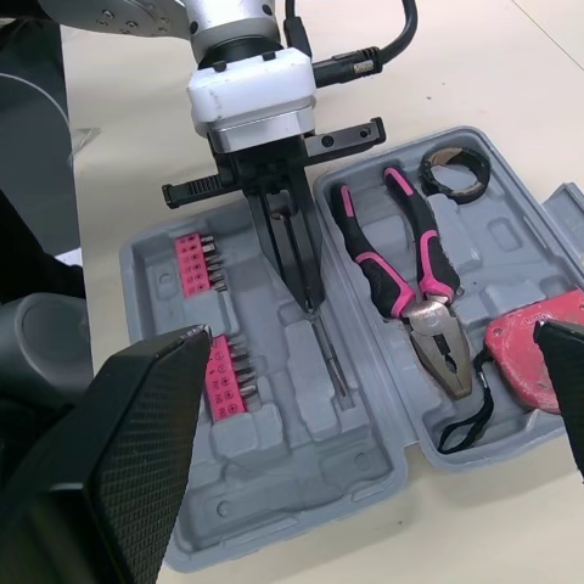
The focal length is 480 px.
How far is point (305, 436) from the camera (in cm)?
23.9
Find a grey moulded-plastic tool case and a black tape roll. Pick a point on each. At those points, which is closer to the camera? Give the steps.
Grey moulded-plastic tool case: at (285, 467), depth ≈ 23.3 cm
Black tape roll: at (475, 161), depth ≈ 31.1 cm
Depths: 23.3 < 31.1
Answer: grey moulded-plastic tool case
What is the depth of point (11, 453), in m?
0.31
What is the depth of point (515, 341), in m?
0.24
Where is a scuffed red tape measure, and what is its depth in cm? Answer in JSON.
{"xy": [517, 355], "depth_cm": 23.8}
